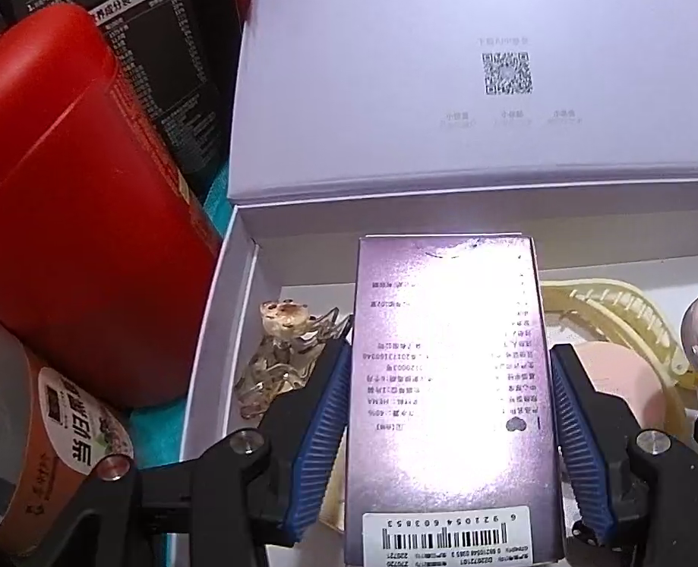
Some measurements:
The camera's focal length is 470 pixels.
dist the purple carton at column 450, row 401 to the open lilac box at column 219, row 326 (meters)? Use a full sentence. The distance from the purple carton at column 450, row 401 to the open lilac box at column 219, row 326 is 0.087 metres.
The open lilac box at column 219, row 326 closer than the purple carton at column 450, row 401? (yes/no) no
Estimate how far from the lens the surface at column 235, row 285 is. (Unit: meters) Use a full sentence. The surface at column 235, row 285 appears at a camera distance of 0.174 metres.
